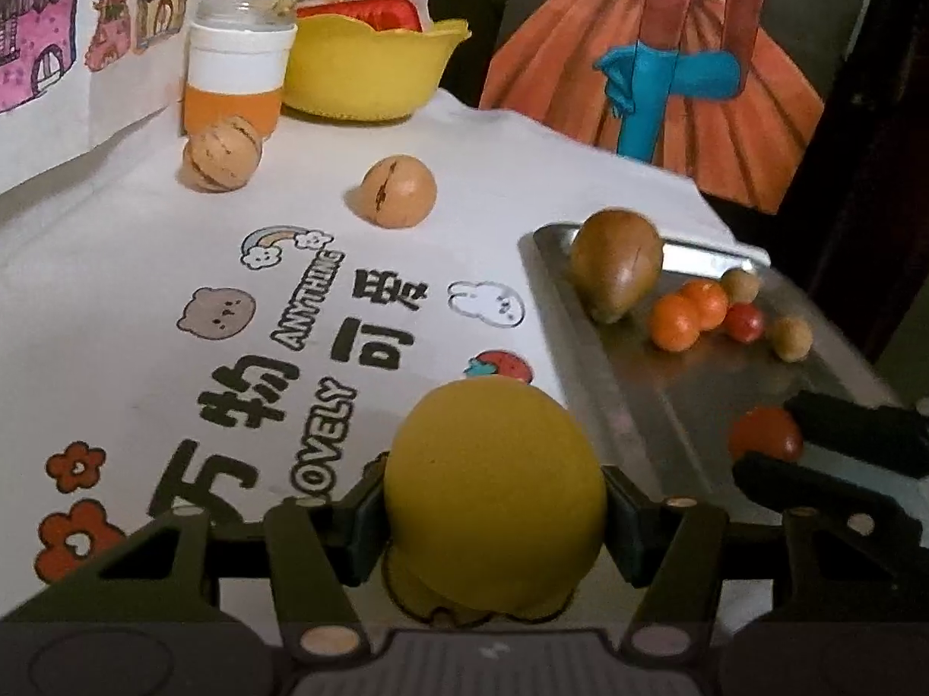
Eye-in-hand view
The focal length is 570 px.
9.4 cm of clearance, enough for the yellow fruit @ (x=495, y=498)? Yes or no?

Yes.

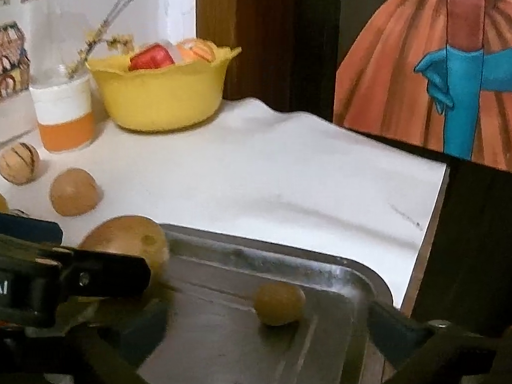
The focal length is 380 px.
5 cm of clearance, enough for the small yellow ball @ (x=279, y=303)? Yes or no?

Yes.

